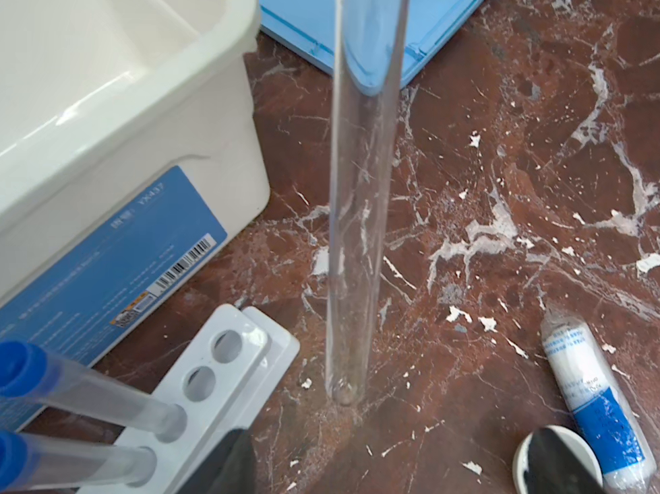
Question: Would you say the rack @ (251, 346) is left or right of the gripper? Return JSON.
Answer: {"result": "left"}

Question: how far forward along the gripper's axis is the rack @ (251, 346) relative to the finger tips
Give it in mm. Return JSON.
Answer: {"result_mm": 133}

